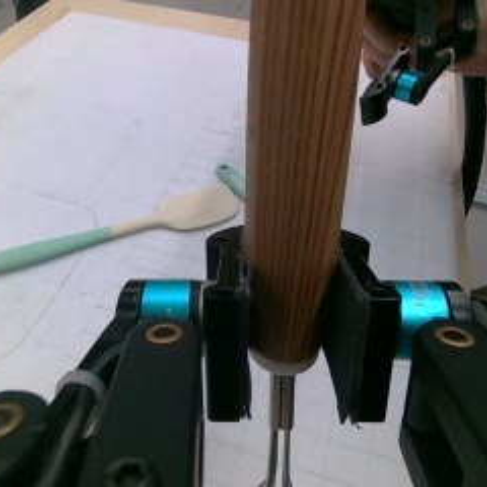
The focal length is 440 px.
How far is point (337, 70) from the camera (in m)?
0.074
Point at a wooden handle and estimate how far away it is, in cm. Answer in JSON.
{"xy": [305, 31], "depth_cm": 7.1}
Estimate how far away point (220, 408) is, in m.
0.082
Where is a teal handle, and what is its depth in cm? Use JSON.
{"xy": [19, 258], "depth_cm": 31.3}
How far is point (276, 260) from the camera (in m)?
0.088
